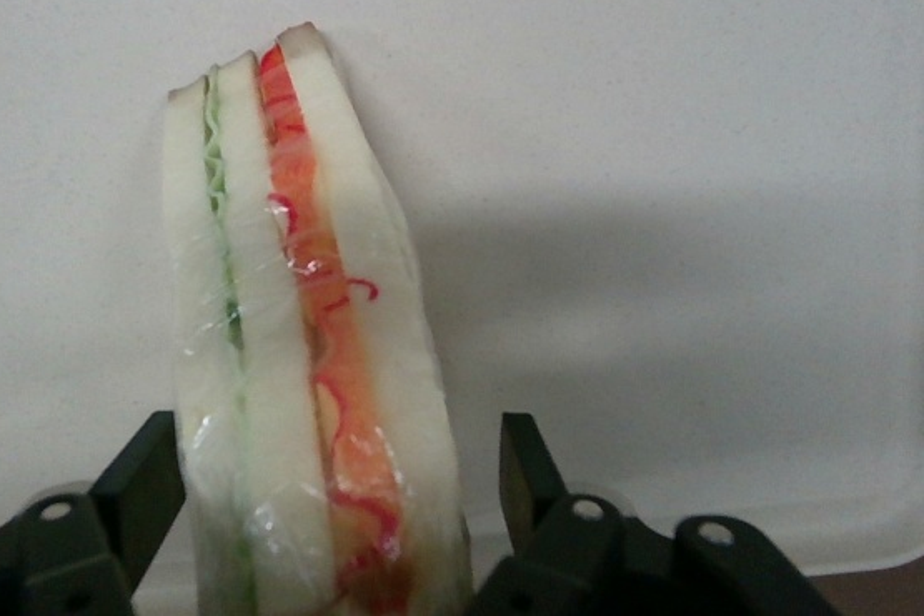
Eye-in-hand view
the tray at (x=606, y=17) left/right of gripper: right
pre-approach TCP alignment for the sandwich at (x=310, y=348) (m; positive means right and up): (0.00, 0.04)
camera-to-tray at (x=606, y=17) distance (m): 0.18
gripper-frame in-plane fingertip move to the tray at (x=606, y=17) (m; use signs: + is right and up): (0.07, 0.11)
